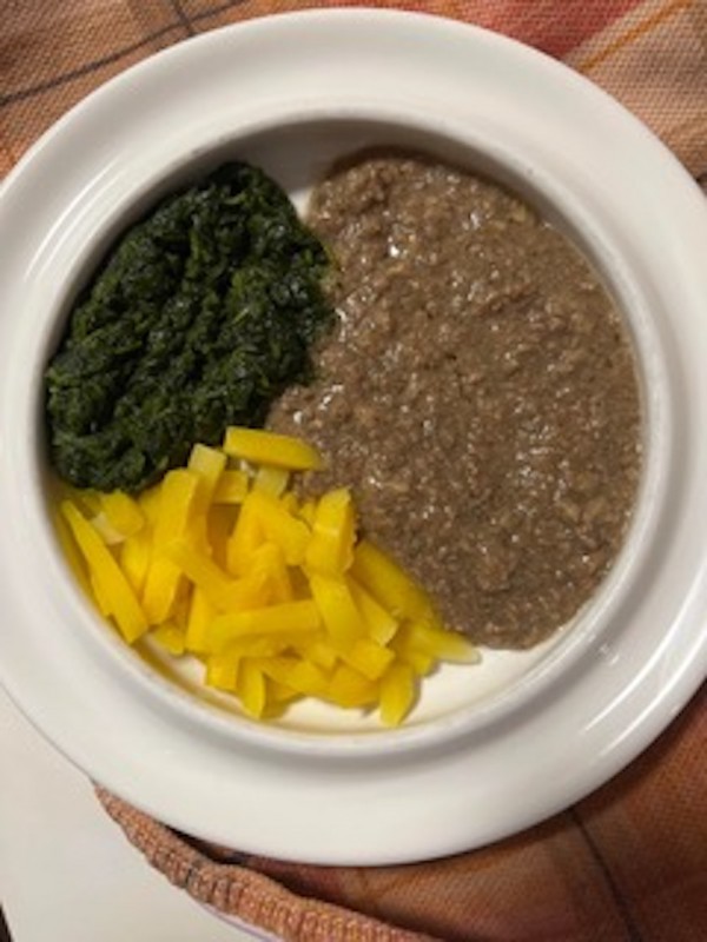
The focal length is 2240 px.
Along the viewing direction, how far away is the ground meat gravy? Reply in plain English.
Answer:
About 564mm.
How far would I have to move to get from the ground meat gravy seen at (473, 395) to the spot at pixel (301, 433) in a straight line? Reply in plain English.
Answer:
About 45mm.
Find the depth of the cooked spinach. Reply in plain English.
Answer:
That's 569mm.
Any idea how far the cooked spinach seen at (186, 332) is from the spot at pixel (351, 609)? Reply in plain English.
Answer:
Straight line: 82mm.
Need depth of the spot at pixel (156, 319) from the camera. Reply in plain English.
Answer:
The depth is 567mm.
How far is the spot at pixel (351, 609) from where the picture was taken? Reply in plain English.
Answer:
Approximately 556mm.
